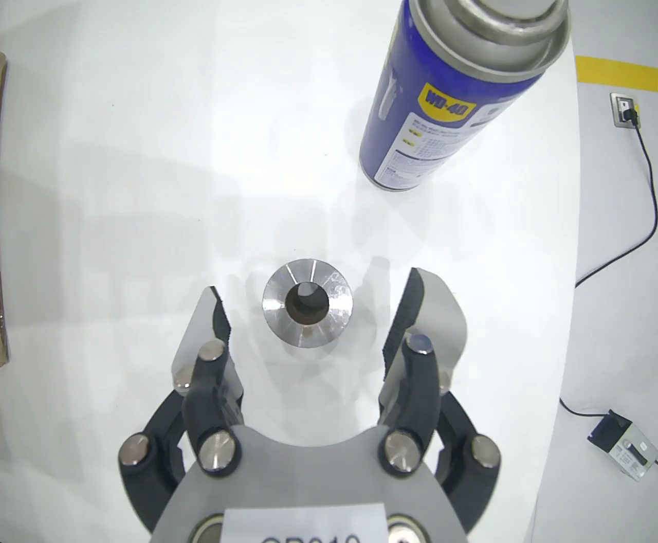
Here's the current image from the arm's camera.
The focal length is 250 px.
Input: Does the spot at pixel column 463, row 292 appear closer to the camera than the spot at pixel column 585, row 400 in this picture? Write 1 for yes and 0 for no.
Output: 1
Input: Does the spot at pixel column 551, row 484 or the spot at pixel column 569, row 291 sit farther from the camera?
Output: spot at pixel column 551, row 484
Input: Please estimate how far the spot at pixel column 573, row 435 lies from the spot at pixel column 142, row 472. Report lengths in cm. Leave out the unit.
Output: 116.9
